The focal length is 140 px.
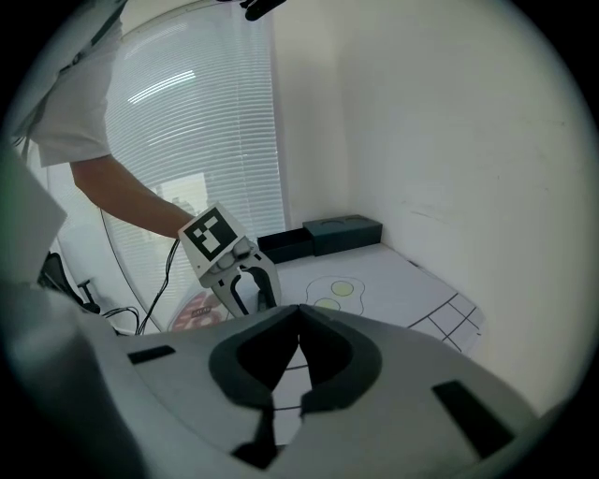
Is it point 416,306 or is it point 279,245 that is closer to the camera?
point 416,306

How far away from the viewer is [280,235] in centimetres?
47.8

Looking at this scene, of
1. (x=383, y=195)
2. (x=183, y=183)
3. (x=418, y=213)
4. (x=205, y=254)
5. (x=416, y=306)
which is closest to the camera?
(x=205, y=254)

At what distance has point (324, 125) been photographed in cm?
49.0

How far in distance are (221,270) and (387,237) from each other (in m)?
0.465

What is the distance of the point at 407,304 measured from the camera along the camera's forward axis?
0.211 m

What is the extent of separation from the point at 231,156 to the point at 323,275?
0.565 metres

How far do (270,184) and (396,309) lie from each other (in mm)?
578

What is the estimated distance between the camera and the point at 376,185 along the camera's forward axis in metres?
0.430

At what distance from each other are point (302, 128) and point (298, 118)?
0.156 ft

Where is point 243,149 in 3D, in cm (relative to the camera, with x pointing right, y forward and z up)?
(-22.9, 49.7, 36.2)

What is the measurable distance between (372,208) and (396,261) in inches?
8.66

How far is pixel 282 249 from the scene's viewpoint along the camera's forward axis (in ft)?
1.224

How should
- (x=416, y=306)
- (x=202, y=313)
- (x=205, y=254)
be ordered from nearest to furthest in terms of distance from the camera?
(x=205, y=254), (x=416, y=306), (x=202, y=313)

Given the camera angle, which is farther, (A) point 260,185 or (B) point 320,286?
(A) point 260,185

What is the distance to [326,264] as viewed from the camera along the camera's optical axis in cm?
36.4

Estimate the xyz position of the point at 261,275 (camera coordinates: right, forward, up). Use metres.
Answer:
(-0.068, 0.239, -0.066)

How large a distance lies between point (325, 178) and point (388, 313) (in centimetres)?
52.9

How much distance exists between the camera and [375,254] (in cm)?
38.0

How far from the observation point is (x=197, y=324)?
20.8cm

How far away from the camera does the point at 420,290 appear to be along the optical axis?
0.757ft

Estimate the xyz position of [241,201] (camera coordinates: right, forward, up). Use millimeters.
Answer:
(-247, 566, 155)
